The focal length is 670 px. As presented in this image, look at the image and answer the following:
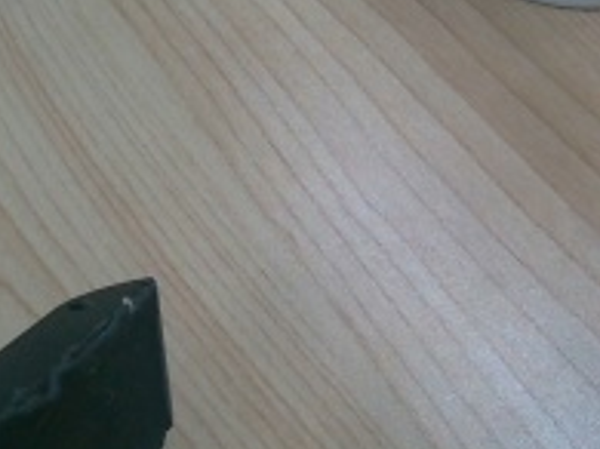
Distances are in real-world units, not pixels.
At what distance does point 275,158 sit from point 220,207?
0.017 meters

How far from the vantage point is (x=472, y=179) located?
0.480 ft

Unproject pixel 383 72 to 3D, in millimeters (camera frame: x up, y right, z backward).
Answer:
(38, 21, -167)

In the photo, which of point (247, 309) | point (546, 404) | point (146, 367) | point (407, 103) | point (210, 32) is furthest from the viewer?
point (210, 32)

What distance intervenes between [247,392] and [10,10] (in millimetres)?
130

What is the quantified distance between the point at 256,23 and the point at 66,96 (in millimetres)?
51

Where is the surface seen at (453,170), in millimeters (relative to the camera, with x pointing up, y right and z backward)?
(12, 35, -148)

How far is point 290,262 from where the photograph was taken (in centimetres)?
14.3

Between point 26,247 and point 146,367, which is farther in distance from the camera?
point 26,247

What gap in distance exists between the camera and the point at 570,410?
4.60 inches

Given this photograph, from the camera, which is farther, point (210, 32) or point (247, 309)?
point (210, 32)

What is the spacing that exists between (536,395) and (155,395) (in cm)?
7.0

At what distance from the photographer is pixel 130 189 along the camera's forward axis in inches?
6.29

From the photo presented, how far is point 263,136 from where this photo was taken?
6.38 inches

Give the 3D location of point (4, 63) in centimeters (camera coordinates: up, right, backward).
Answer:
(4.1, -7.3, -18.7)

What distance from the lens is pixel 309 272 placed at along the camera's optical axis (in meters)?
0.141

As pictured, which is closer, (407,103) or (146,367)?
(146,367)

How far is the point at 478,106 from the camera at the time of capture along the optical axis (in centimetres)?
15.7

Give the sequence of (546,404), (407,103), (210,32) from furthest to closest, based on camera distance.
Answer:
(210,32) → (407,103) → (546,404)

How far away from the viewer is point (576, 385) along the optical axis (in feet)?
0.390

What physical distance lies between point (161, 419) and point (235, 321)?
1.86 inches

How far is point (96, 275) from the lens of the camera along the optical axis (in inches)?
5.88

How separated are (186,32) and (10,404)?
0.136 metres
